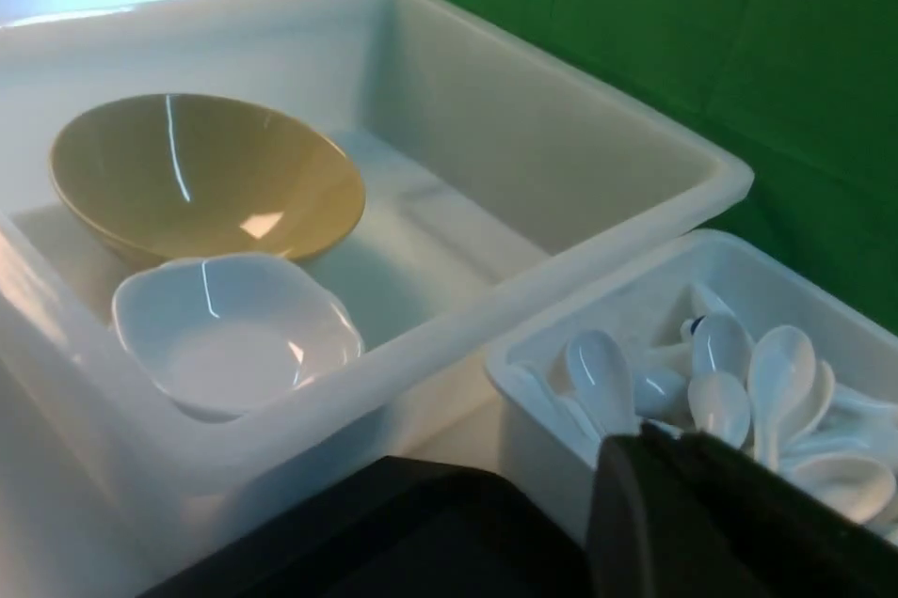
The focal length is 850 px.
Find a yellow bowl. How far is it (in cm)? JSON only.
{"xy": [194, 176], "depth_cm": 70.0}
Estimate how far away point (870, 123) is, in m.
0.586
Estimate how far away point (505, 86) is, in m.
0.764
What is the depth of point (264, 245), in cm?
66.3
